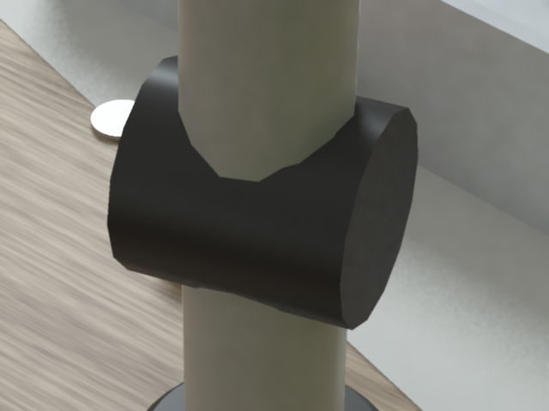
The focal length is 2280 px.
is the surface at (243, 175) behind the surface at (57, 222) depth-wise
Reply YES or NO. NO.
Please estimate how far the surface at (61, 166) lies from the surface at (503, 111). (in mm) 167 mm.
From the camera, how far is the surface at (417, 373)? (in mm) 757 mm.
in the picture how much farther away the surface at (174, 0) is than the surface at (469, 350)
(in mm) 144 mm.
